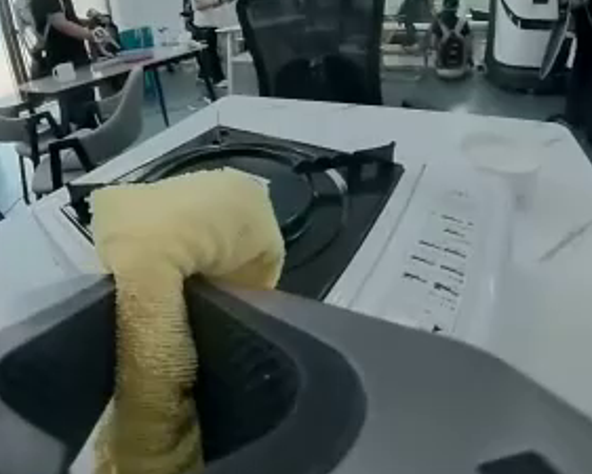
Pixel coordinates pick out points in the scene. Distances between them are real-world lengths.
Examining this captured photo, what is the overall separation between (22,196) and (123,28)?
11.345 feet

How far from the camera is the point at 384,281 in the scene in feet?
0.653

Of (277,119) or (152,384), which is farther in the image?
(277,119)

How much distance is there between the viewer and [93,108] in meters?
1.159

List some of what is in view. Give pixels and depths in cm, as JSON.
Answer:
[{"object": "stove", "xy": [300, 182], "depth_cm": 26.5}, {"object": "cloth", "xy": [169, 340], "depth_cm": 9.4}]

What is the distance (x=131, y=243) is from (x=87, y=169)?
1045 mm

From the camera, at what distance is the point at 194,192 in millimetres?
107

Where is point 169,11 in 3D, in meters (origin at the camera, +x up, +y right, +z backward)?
(3.707, -1.881, -4.106)

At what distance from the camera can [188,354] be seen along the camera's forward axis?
98 mm

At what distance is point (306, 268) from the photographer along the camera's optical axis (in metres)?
0.206

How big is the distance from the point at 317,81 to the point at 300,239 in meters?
1.003

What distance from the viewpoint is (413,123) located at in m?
0.561

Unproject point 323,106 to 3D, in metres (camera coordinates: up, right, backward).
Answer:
(0.258, 0.068, -0.642)

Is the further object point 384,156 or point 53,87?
point 53,87

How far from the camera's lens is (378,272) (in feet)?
0.668

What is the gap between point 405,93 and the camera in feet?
9.845

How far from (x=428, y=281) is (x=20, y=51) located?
15.974 feet

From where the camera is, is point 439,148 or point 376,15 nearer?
point 439,148
